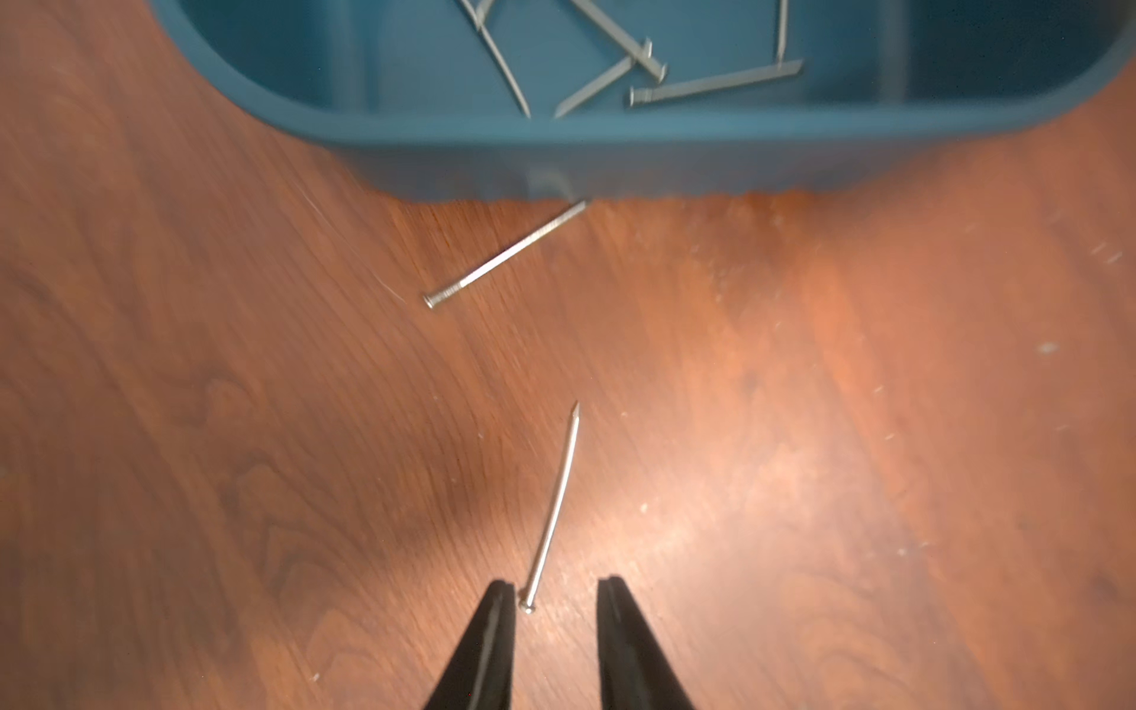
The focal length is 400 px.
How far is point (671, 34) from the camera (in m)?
0.154
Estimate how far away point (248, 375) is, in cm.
15.0
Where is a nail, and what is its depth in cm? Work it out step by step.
Location: (771, 72)
Endpoints: (629, 98), (801, 68)
Size in the image = √((801 - 629)² + (98 - 68)²) = 175 px
Physical size ≈ 6.9 cm
Depth = focal length · physical size / size in the image = 400 · 6.9 / 175 = 15.8 cm
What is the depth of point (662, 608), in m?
0.158
